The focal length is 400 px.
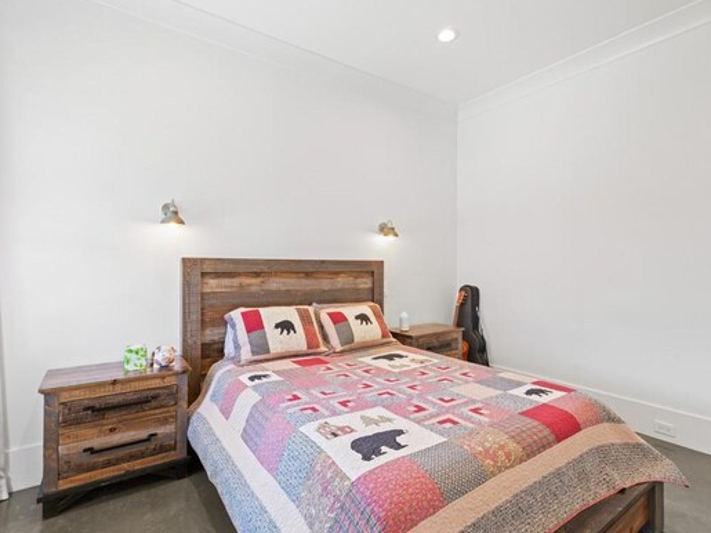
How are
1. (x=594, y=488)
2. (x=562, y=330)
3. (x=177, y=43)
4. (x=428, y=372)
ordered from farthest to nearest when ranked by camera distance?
(x=562, y=330), (x=177, y=43), (x=428, y=372), (x=594, y=488)

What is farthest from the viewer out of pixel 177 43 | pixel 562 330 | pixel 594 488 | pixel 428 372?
pixel 562 330

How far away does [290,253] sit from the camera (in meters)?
3.20

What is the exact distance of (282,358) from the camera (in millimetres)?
2604

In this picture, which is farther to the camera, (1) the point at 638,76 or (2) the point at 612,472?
(1) the point at 638,76

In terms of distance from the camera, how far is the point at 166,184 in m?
2.67

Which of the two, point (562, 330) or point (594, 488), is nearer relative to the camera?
point (594, 488)

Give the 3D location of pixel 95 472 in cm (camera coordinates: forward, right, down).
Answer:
(208, -135, 107)

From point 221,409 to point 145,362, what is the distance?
0.60 meters

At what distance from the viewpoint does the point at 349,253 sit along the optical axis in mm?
3538

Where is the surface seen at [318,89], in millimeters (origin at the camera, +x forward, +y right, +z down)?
(3358, -306, -1469)

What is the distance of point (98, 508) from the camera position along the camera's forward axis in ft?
6.70

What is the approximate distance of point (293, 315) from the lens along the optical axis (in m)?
2.78

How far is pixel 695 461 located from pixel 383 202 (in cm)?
293

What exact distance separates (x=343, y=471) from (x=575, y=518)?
939mm

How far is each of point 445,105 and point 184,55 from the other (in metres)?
2.51

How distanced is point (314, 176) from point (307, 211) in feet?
1.01

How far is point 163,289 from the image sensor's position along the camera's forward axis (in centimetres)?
265

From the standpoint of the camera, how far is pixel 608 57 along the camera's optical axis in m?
3.09

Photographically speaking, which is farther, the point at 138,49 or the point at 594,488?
the point at 138,49

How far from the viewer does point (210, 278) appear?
2791 millimetres

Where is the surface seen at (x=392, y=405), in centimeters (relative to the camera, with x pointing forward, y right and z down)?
(176, 17, 62)

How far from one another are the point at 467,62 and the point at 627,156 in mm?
1454
